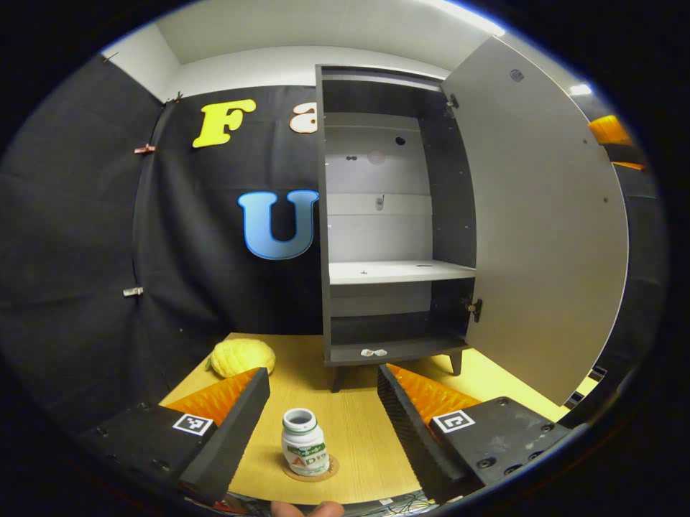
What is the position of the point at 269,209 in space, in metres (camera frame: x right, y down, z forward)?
(-0.290, -0.219, 0.837)

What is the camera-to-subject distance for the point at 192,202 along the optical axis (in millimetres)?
766

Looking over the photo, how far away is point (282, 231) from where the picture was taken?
0.86 metres

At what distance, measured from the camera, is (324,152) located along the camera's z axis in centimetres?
40.9

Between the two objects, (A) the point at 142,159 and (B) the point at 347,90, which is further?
(A) the point at 142,159

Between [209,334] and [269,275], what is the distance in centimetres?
42.6

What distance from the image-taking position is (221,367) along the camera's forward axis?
1.587 feet

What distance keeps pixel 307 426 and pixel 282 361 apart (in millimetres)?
512

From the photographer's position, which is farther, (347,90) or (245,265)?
(245,265)

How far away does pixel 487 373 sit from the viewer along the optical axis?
49.5cm

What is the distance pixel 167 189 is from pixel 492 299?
1175mm

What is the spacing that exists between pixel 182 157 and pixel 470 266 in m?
1.16

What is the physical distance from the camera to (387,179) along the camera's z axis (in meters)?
0.72

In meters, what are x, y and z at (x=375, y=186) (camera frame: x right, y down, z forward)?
(0.104, -0.268, 0.717)

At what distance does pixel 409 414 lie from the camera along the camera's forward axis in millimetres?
81

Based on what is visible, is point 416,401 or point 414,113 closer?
point 416,401

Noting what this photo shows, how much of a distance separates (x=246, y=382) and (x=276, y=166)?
913 mm

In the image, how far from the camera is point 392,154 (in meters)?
0.71

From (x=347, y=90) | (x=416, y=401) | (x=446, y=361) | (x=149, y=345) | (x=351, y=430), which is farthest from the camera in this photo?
(x=149, y=345)

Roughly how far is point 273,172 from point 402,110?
0.57 metres

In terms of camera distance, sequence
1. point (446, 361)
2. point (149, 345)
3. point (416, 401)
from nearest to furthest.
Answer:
point (416, 401)
point (446, 361)
point (149, 345)

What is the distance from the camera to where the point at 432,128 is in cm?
61.3

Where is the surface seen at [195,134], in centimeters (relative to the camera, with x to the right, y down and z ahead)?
(-65.5, -65.1, 73.1)
